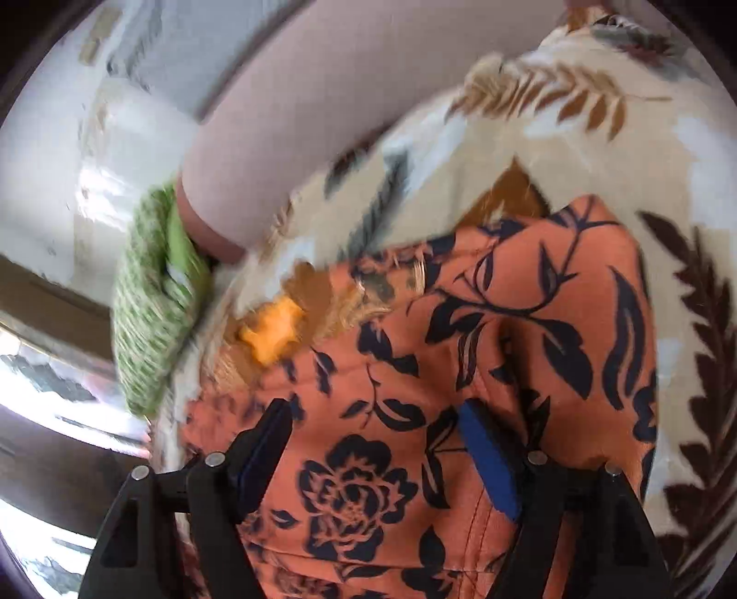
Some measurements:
From the lens, the surface at column 543, row 384 is about 3.4 inches away.
The surface at column 157, row 203 appears at a camera distance of 17.7 inches.
The actual distance between the surface at column 467, row 384 and the surface at column 292, row 344 is close to 5.5 inches.
A string stretched from the surface at column 591, row 461 to the surface at column 331, row 368 would measure 5.3 inches.
The camera sees the surface at column 467, row 384 at a depth of 4.2 inches.
